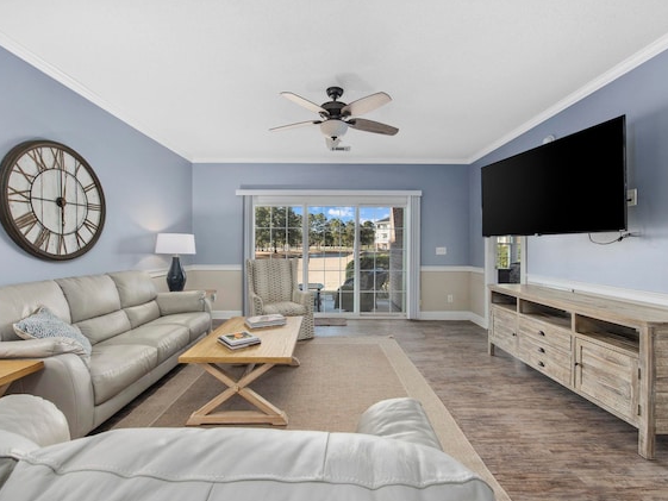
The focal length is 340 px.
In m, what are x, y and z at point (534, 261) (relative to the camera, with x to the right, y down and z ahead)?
(2.23, 0.12, 3.73)

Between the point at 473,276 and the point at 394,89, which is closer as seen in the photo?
the point at 394,89

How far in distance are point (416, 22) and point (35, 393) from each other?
307 cm

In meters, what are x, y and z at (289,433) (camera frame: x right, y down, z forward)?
(-0.06, 0.27, 0.51)

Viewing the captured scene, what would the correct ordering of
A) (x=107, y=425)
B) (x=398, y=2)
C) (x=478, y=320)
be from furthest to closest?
(x=478, y=320)
(x=107, y=425)
(x=398, y=2)

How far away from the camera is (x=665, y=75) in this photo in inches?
88.4

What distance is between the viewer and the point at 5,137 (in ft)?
8.22

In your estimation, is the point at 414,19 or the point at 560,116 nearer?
the point at 414,19

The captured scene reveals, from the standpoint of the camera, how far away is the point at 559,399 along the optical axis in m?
2.61

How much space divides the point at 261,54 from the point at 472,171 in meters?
3.93

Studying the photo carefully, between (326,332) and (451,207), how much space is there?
9.14 feet

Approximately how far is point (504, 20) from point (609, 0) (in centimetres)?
54

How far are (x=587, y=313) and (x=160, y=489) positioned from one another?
2.67 m

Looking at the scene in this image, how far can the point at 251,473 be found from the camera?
1.36 ft

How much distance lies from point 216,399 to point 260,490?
7.36ft

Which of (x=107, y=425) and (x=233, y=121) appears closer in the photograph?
(x=107, y=425)

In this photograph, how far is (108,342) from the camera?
2802 mm

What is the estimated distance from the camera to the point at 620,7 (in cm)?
193

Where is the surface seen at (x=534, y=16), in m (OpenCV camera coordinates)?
(1.21, -1.41, 2.01)

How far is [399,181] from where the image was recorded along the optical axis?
5.47 meters

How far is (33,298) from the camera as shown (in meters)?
2.46

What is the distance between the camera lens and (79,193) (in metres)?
3.14

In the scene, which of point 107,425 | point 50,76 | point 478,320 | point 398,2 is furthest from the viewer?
point 478,320
